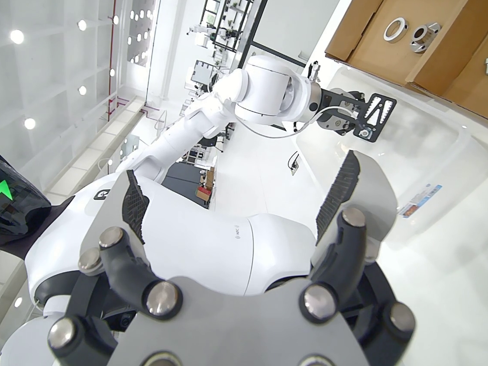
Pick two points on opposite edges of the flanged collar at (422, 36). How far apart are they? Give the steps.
Physical size ≈ 5.5 cm
Edge pixels: (412, 51), (432, 23)
Size in the image = √((432 - 412)² + (51 - 23)²) = 34 px
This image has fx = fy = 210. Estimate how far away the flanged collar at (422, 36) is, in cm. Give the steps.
Distance from the camera = focal length × physical size / size in the image = 210 × 5.5 / 34 = 34.0 cm
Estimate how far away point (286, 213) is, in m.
2.08
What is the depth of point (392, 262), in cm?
31.5
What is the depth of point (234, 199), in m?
3.74
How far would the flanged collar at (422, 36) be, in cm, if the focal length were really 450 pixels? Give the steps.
Distance from the camera = focal length × physical size / size in the image = 450 × 5.5 / 34 = 72.8 cm
